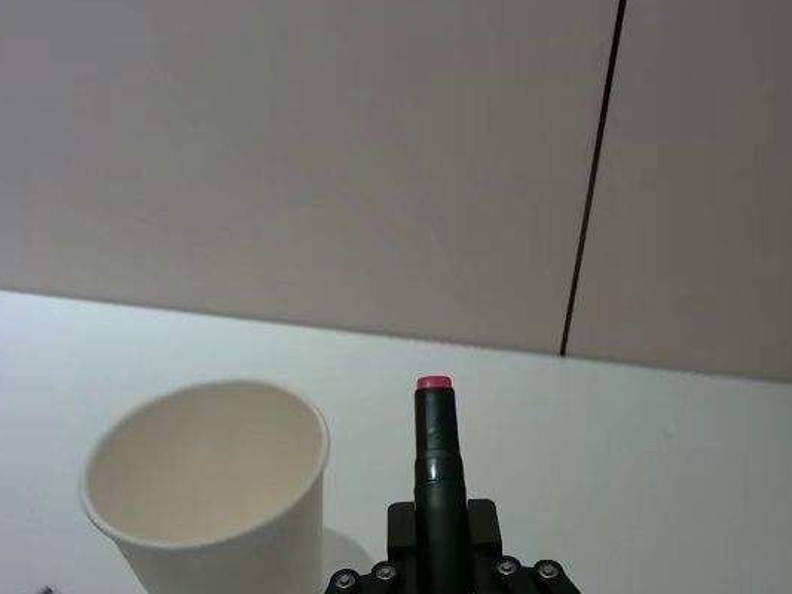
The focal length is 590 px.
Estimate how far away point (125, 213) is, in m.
0.480
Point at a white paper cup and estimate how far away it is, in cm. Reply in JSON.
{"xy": [204, 483], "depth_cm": 26.6}
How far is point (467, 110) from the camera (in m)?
0.386
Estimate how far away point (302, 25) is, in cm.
37.4
